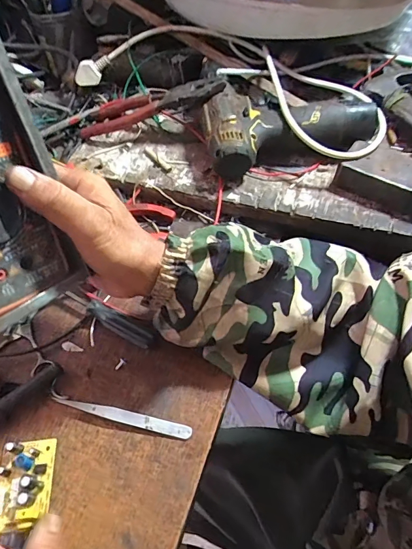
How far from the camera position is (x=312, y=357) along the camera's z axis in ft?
1.25

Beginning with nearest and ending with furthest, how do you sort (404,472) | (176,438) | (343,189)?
(176,438), (343,189), (404,472)

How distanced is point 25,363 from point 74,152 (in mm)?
285

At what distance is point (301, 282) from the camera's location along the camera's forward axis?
354mm

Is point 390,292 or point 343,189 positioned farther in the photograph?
point 343,189

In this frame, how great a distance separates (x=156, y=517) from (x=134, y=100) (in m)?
0.47

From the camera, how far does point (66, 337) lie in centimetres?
39.0

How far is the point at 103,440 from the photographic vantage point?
1.097ft

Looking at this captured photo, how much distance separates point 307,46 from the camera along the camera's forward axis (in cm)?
52.2

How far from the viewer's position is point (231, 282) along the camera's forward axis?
323 mm

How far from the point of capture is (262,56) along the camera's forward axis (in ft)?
1.81

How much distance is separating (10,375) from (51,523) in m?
0.15

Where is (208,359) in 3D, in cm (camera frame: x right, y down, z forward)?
(0.3, 7.9, 36.3)

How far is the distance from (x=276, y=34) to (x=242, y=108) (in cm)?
12.9

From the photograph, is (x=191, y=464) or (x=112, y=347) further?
(x=112, y=347)

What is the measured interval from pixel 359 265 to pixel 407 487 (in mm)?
307

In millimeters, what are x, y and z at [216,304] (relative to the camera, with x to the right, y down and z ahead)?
(9, 25, 328)

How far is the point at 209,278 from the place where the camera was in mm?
302

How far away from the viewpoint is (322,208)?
440 millimetres

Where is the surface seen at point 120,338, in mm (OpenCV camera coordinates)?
(-84, 62, 384)

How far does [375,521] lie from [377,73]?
571mm

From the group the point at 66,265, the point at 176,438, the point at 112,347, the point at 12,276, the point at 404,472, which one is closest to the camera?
the point at 12,276
